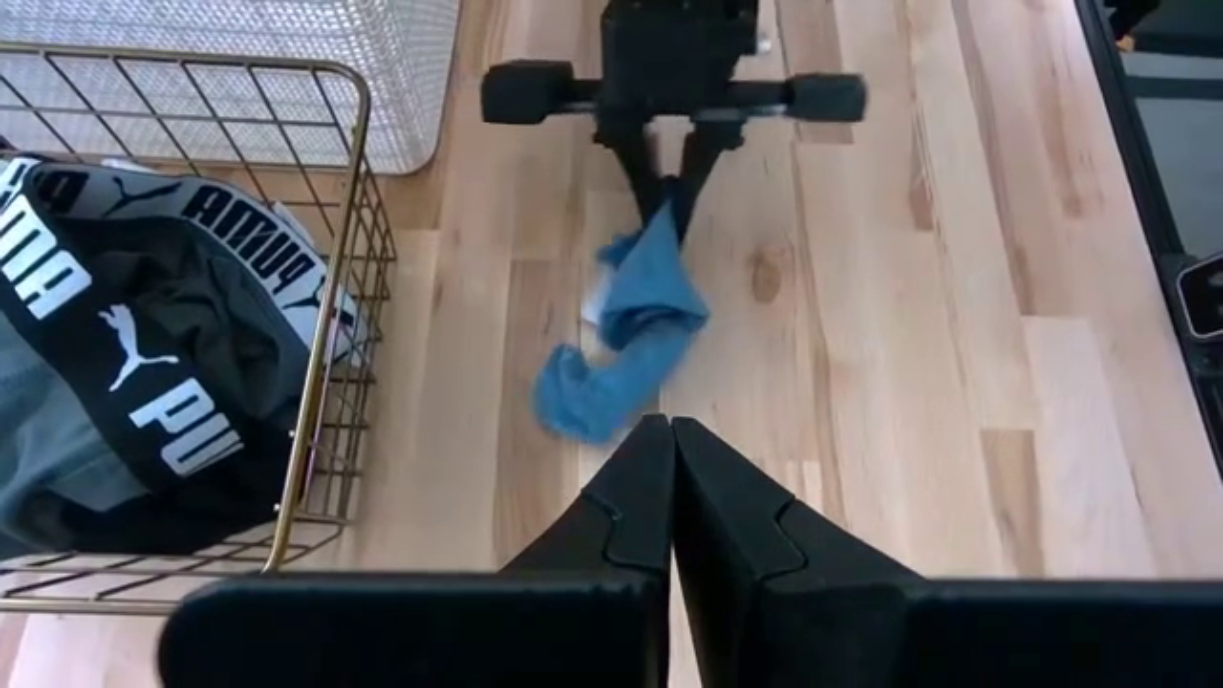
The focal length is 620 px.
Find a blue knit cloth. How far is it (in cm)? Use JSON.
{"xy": [656, 314], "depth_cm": 34.0}
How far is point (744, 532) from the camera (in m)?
0.066
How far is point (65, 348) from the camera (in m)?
0.233
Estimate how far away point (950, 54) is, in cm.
44.4
